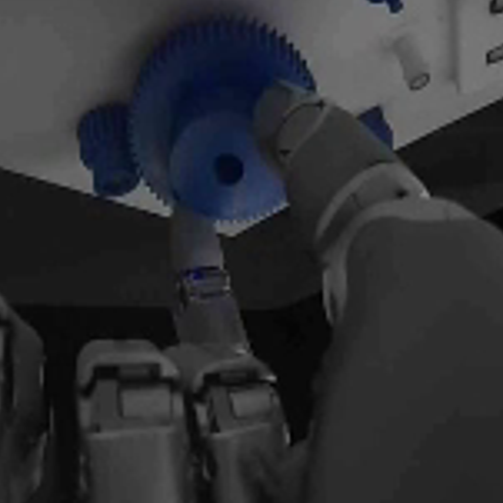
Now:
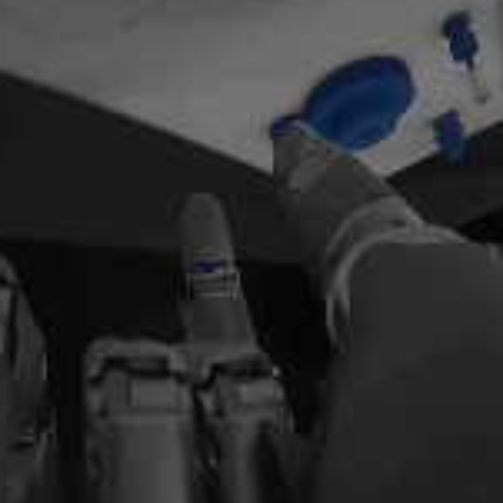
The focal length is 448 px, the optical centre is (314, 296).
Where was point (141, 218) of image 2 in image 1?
out of view
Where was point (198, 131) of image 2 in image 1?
out of view
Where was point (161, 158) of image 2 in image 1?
out of view
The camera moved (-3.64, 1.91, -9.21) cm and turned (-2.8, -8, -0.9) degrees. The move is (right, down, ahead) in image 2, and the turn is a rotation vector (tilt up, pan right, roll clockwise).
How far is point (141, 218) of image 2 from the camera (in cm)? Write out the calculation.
Match in image 1: out of view, so can't triangulate
Depth by eye ≈ 30.1 cm
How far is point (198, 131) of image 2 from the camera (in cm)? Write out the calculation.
Match in image 1: out of view, so can't triangulate
Depth by eye ≈ 22.3 cm
